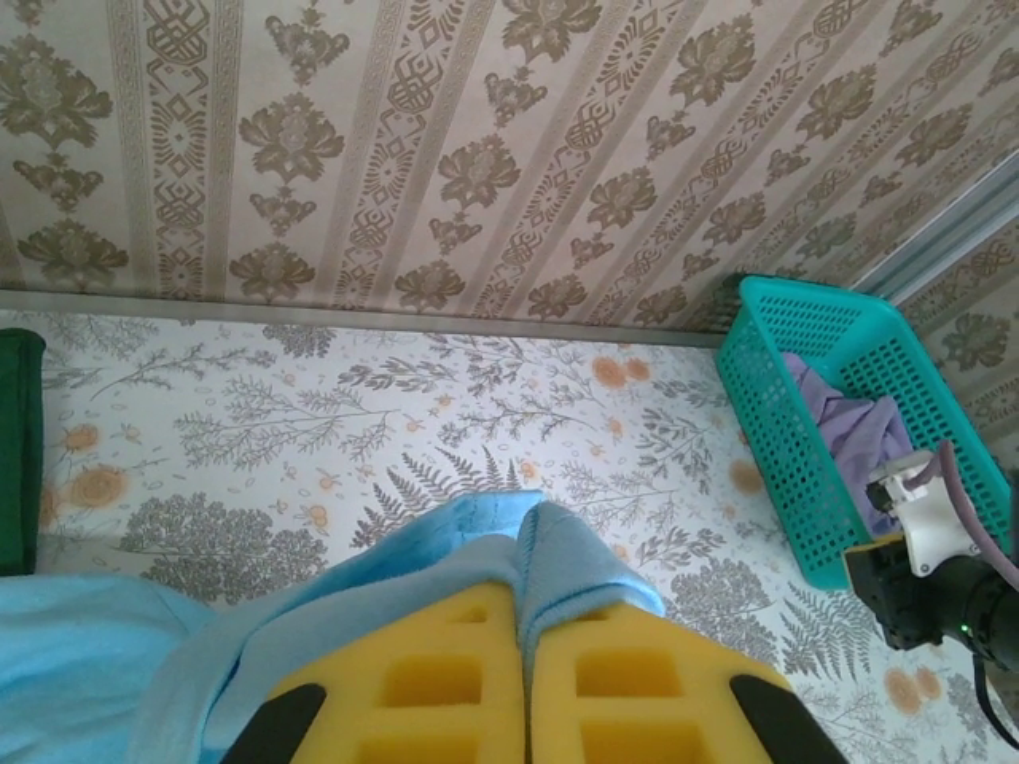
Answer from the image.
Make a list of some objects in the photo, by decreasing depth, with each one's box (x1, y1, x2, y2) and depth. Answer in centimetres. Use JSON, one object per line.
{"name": "teal plastic basket", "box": [716, 277, 1011, 589], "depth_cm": 78.7}
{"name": "dark green cloth", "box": [0, 329, 45, 576], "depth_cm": 37.8}

